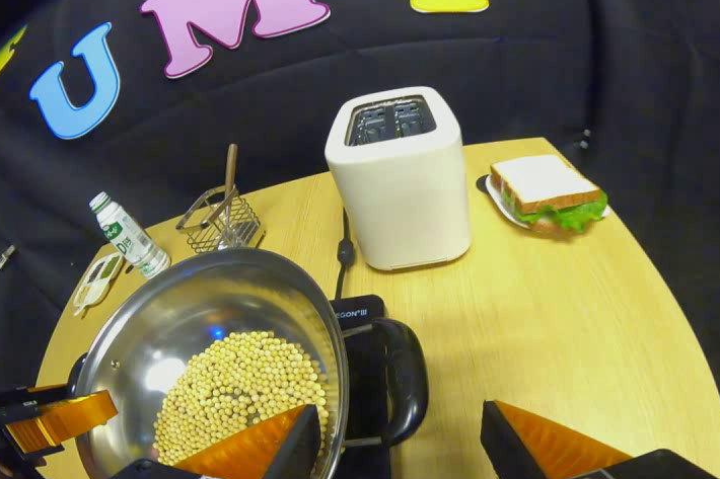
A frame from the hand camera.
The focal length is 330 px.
Counting objects from the left edge of the photo, would the white toaster be counted before the sandwich? Yes
Using column numbers that increase to the right, is the column of the white toaster the bigger number compared with the sandwich? No
Which of the white toaster or the small white bottle at 148,258 leaves more empty space between itself and the top of the image? The small white bottle
Suppose a sound pulse were emitted from the camera. Which would it hit sooner, the white toaster or the small white bottle at 148,258? The white toaster
To get the white toaster sharp after focusing on the small white bottle at 148,258, would the focus have to move farther out? No
